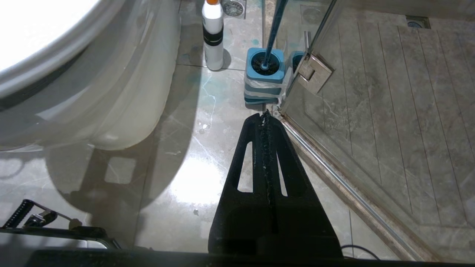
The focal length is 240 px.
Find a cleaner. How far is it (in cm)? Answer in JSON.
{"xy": [213, 37], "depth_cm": 66.3}
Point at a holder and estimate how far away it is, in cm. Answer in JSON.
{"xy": [264, 74], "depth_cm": 63.8}
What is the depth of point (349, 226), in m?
0.651
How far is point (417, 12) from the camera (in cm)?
30.7
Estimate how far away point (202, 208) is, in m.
0.664
